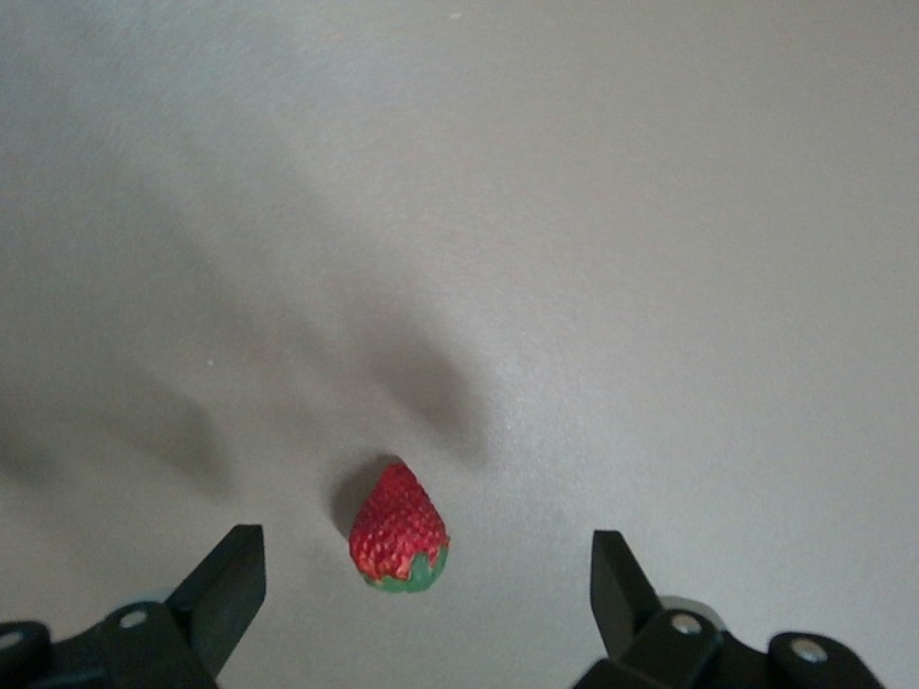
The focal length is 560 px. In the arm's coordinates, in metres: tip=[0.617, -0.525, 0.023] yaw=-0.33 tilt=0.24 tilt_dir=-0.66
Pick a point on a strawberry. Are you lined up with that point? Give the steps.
Strawberry: pixel (399, 541)
Spot straight below the gripper: (429, 560)
Gap right in the image: about -0.008 m
Gap up in the image: about 0.007 m
Image right, in the arm's axes = (cos(yaw), sin(yaw)) = (cos(-0.33), sin(-0.33)) = (0.946, -0.324)
Image up, in the arm's axes = (-sin(yaw), cos(yaw)) = (0.324, 0.946)
Move = gap right * image right + gap up * image up = -0.008 * (0.946, -0.324) + 0.007 * (0.324, 0.946) = (-0.005, 0.009) m
Target = tip + move = (0.617, -0.525) + (-0.005, 0.009) = (0.612, -0.516) m
Distance to move = sqrt((-0.005)^2 + 0.009^2) = 0.010 m
Lined up (within 0.02 m)? 0.010 < 0.02, so yes
